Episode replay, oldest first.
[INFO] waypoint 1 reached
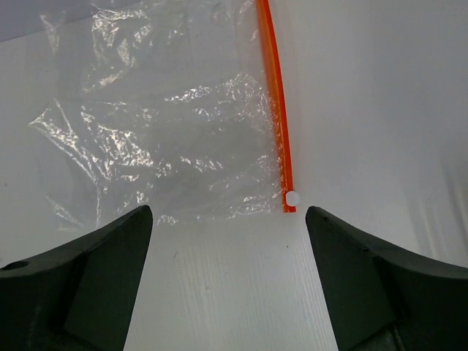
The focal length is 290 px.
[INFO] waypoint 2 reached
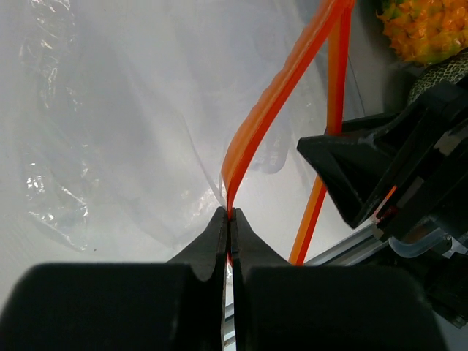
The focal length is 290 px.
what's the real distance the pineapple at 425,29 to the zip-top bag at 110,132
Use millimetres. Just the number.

356

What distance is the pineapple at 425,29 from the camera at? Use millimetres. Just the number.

304

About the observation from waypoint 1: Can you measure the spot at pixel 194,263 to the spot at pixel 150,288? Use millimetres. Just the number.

59

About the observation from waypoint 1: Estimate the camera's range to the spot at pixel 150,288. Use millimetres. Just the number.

319

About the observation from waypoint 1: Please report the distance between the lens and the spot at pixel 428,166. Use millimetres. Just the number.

291

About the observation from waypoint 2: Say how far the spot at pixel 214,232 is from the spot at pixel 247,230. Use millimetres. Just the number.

13

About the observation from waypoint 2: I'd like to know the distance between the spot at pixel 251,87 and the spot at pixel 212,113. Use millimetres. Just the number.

57

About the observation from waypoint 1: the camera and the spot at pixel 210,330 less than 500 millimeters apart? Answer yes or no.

yes

